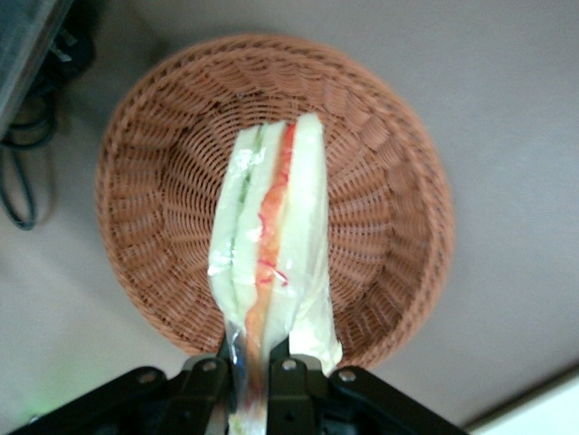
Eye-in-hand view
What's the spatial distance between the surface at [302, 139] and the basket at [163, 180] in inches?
8
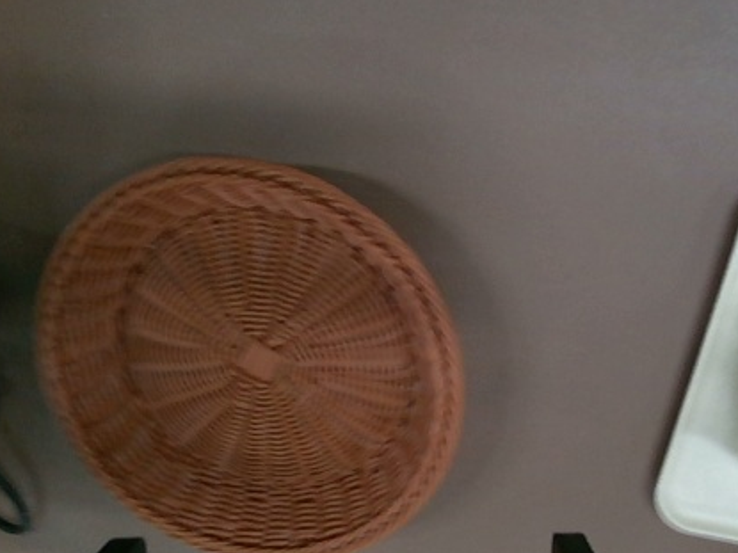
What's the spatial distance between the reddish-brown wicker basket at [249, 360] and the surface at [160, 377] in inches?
3
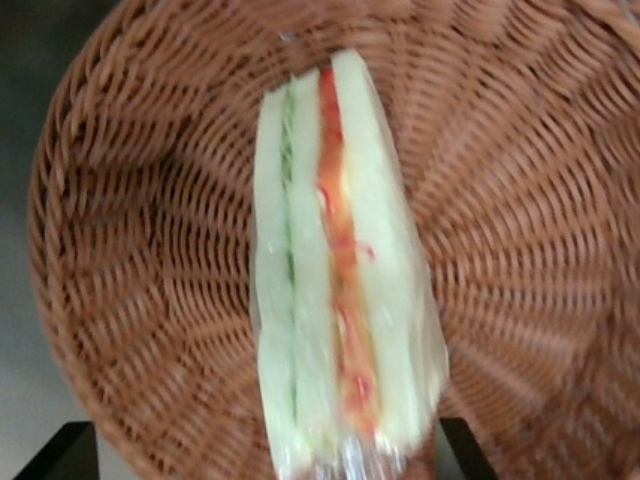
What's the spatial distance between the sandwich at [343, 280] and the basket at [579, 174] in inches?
5
